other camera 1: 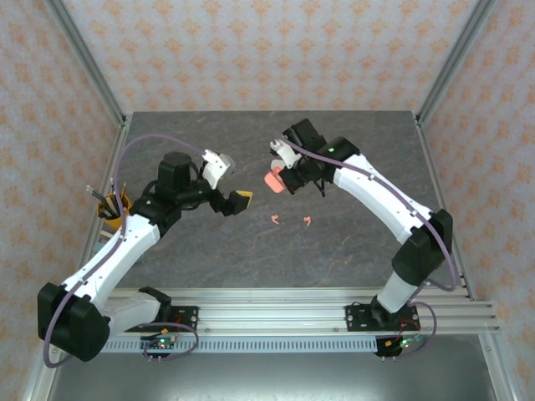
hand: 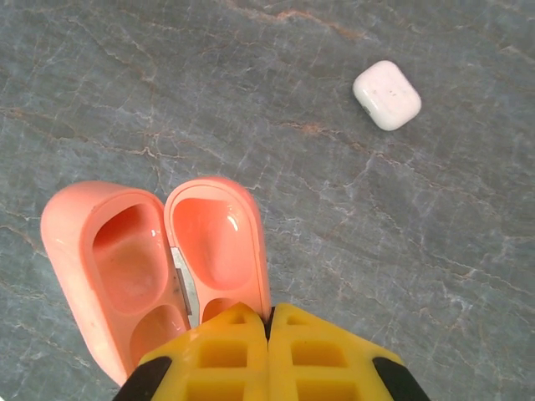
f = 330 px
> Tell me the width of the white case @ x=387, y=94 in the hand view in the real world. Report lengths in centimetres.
4 centimetres
